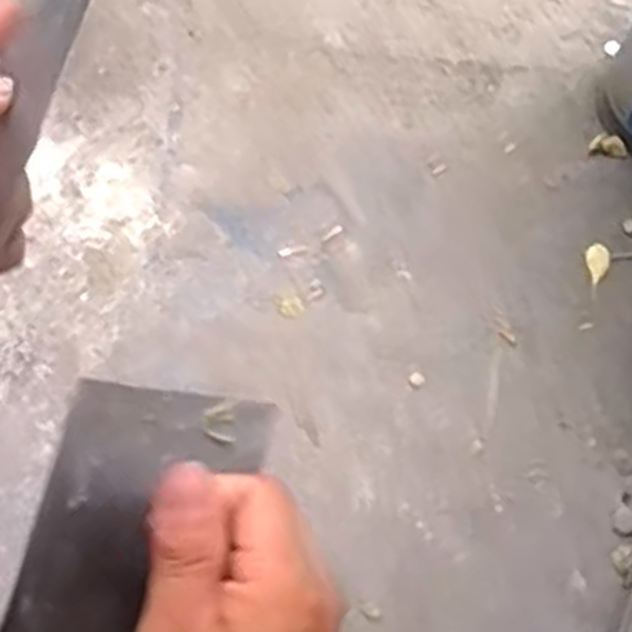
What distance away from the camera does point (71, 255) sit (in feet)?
5.552

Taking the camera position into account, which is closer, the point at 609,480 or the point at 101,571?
the point at 101,571

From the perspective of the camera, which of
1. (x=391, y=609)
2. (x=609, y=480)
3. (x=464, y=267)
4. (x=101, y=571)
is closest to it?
(x=101, y=571)

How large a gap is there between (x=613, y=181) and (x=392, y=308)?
1.621 feet

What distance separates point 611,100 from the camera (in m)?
1.873

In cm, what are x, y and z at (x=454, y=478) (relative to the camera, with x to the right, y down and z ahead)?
(21.1, 24.7, 153.2)

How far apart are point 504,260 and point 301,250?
356 millimetres

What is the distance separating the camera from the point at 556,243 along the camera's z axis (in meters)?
1.777

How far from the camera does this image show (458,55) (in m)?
1.919

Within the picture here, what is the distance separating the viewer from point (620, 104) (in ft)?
6.116

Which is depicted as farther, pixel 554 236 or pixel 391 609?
pixel 554 236

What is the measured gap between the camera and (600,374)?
1676mm

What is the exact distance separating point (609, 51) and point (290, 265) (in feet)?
2.563

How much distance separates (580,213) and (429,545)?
692 mm

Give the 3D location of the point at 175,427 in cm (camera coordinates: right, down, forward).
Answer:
(-5.1, 4.1, 36.3)

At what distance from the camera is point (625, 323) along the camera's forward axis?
1.716 meters

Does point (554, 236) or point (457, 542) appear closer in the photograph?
point (457, 542)

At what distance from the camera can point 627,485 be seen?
1.573m

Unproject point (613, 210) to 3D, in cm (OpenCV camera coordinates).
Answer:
(53.6, -19.1, 180.8)

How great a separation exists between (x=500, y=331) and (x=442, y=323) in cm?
10.0

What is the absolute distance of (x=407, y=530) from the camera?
146.1cm

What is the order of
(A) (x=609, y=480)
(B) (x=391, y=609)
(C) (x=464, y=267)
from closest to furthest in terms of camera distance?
(B) (x=391, y=609) < (A) (x=609, y=480) < (C) (x=464, y=267)

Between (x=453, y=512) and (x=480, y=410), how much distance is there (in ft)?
0.631
